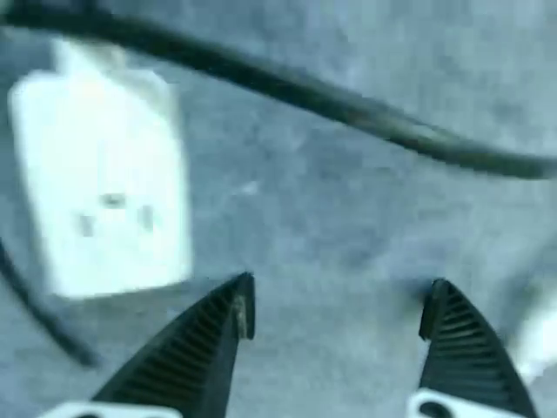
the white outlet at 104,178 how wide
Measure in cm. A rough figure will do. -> 4
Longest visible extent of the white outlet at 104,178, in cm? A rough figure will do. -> 7
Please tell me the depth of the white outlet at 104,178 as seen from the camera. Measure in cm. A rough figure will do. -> 11
